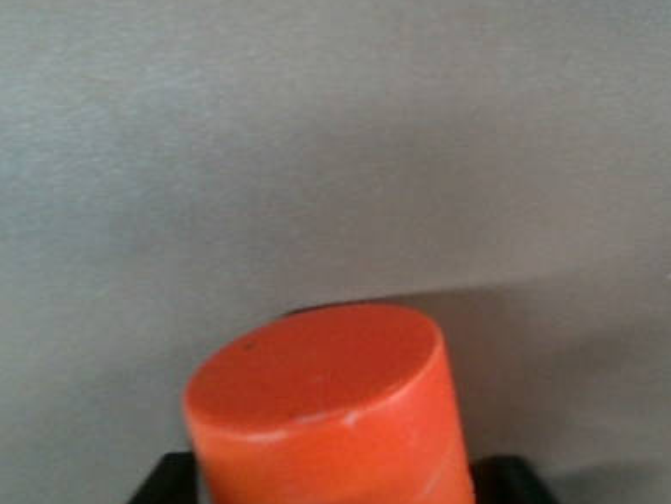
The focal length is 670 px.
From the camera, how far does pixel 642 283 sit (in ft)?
0.41

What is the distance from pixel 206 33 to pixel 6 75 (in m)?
0.04

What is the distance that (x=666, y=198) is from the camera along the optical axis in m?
0.12

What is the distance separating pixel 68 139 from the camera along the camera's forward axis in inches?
5.46

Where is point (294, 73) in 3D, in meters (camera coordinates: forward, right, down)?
(0.125, -0.007, -0.033)

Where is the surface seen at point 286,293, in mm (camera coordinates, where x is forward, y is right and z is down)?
(140, -10, 8)

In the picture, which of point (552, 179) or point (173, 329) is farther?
point (173, 329)

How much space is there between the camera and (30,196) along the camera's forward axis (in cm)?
14.5

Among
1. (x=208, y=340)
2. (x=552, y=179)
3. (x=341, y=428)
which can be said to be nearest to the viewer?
(x=341, y=428)

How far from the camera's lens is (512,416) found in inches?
5.42

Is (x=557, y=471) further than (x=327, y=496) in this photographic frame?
Yes

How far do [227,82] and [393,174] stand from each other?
0.118ft

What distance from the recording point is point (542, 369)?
0.13 metres

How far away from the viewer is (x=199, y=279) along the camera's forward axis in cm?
14.3

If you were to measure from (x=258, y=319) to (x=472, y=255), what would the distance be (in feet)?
0.15

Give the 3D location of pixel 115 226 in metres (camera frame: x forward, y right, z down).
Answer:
(0.143, -0.045, -0.006)

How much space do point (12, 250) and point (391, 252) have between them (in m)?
0.08

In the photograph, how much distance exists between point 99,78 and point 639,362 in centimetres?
12.0

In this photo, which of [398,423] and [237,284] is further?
[237,284]

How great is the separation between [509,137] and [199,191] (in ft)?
0.20

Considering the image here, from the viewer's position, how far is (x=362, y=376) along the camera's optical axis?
0.11m

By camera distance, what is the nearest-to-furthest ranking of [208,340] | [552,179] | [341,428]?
[341,428] < [552,179] < [208,340]

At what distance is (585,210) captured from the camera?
12.2 cm
